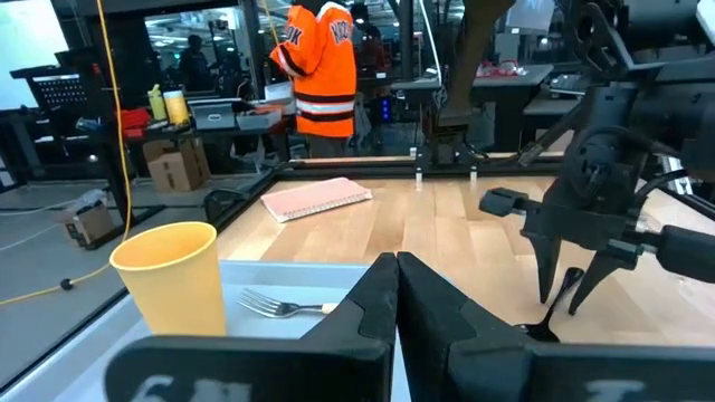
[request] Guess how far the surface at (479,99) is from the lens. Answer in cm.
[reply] 112.6cm
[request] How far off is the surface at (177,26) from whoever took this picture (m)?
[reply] 3.342m
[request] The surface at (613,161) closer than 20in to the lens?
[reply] yes
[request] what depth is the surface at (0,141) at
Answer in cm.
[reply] 334.5cm
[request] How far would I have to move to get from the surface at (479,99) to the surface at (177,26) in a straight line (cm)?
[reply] 332.4cm
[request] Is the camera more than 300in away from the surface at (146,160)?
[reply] no
